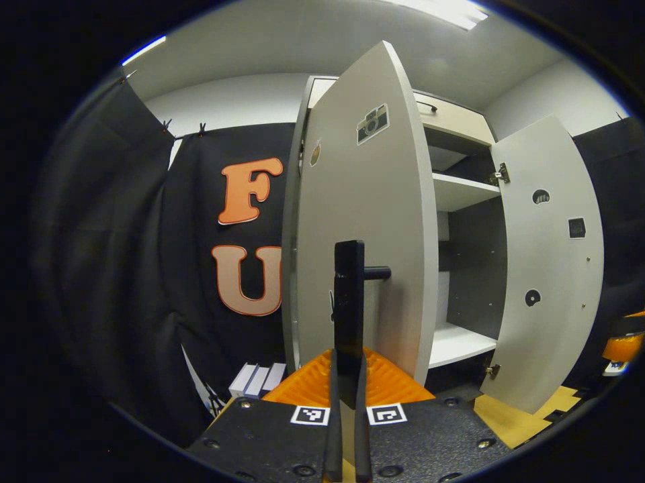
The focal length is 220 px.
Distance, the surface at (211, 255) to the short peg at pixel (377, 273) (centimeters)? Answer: 48 cm.
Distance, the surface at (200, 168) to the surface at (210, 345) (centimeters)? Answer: 56 cm.
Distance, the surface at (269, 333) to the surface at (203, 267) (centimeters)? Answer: 25 cm.
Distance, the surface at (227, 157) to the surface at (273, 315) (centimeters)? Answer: 48 cm.
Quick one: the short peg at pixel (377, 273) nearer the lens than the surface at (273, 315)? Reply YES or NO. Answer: YES.
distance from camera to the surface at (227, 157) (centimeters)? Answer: 51 cm.
